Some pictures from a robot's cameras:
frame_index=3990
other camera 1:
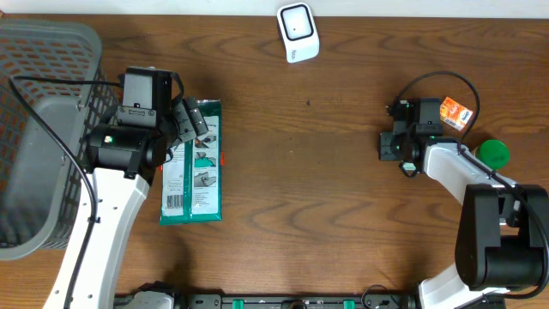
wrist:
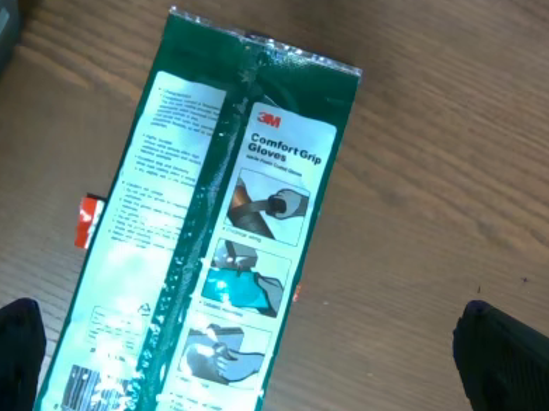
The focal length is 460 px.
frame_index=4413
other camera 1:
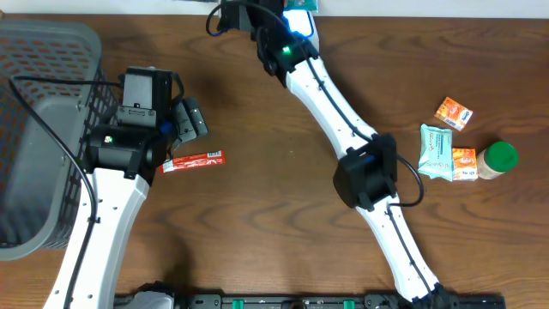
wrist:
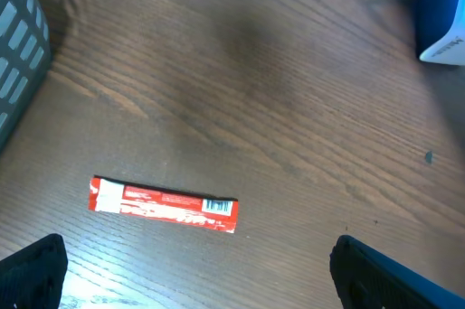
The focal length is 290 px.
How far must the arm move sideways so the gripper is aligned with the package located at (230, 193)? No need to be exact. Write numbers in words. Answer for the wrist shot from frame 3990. Left one centimetre.
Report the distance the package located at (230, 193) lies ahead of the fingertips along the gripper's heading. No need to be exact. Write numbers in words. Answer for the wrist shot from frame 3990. Nineteen centimetres.
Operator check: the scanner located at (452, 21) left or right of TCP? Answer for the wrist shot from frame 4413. Right.
